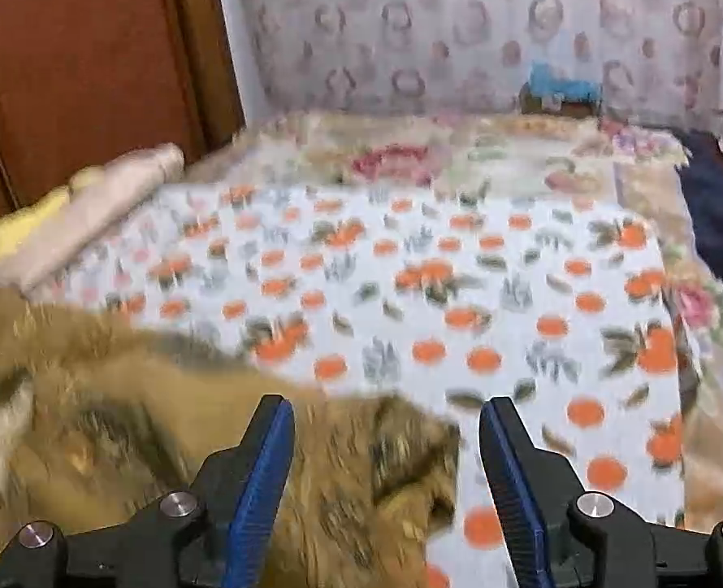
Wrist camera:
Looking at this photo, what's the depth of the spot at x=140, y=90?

117.4 centimetres

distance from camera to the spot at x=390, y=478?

19.4 centimetres

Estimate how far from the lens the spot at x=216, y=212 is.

48.2 centimetres

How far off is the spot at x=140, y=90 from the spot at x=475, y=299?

121.2 centimetres

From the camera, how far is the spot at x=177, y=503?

7.6 centimetres

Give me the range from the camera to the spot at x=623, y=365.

24.9 centimetres

